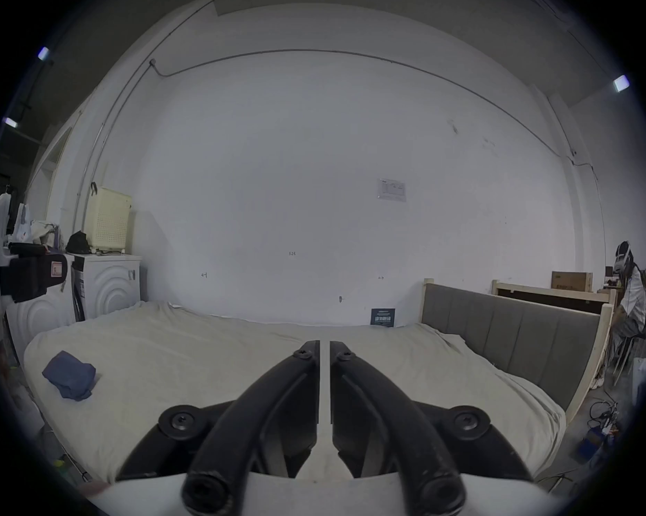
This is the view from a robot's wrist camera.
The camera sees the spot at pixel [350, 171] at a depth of 132 centimeters.
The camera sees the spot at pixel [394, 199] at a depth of 133 centimeters.
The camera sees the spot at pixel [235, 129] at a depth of 128 centimeters.
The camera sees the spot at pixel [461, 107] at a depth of 140 centimeters.
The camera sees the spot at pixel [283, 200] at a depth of 129 centimeters.
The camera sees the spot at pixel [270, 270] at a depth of 128 centimeters.
